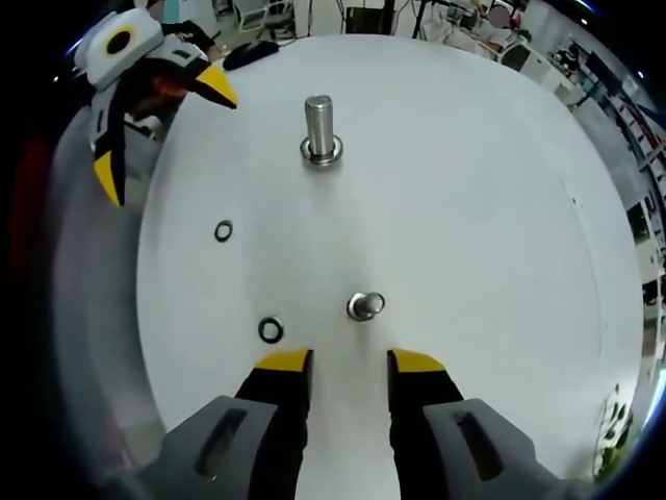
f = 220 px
Query: Estimate depth: the spot at pixel [364, 269]. Answer in m. Just the number.
Result: 0.16
Query: how far the spot at pixel [364, 269] from the spot at pixel [227, 202]
Answer in m. Just the number.
Result: 0.13
Query: Is the spot at pixel [184, 302] nearer the camera than the spot at pixel [365, 434] is? Return a boolean.
Result: False
Query: Judge whether the spot at pixel [227, 202] lies more than 0.4 metres away from the camera. Return a boolean.
Result: False
Query: What distance is the spot at pixel [494, 254] from the camera at? Answer in m. Just the number.
Result: 0.16
